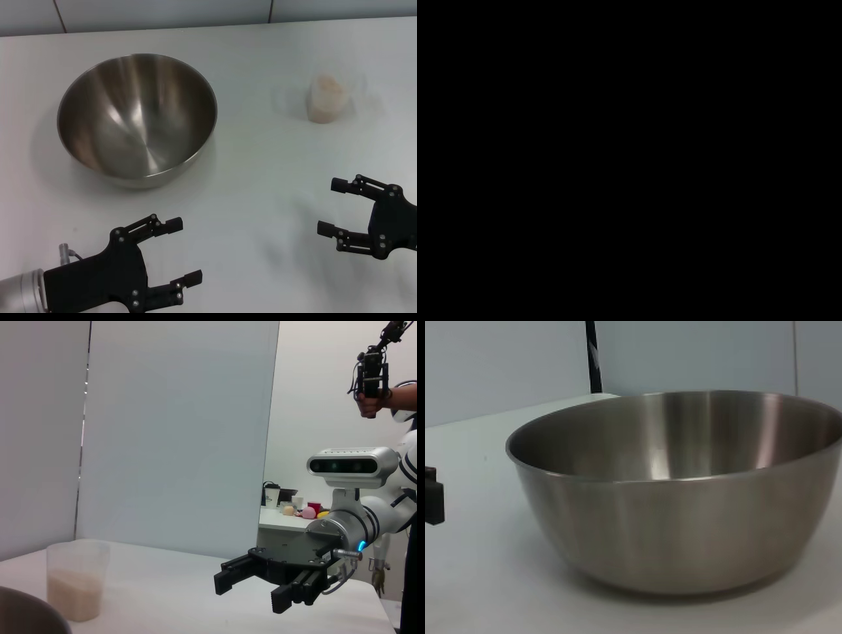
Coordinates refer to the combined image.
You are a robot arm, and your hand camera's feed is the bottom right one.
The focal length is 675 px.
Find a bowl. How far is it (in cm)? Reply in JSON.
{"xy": [680, 486], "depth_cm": 34.9}
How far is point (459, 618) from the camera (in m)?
0.414
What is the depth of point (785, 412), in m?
0.491
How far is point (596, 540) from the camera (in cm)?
38.6
